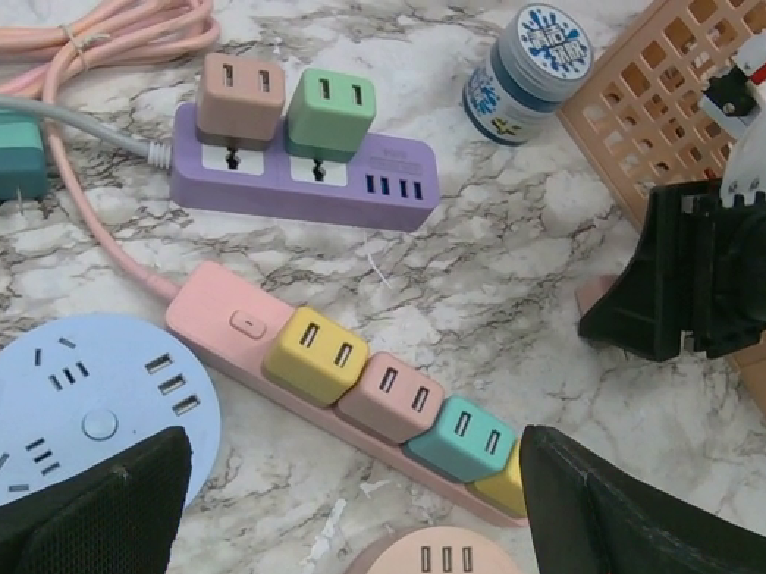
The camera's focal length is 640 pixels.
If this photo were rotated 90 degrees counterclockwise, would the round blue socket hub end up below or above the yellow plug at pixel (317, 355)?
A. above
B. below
B.
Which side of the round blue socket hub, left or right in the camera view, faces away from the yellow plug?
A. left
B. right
A.
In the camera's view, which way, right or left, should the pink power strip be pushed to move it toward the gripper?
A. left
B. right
B.
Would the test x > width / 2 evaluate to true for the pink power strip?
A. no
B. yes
A.
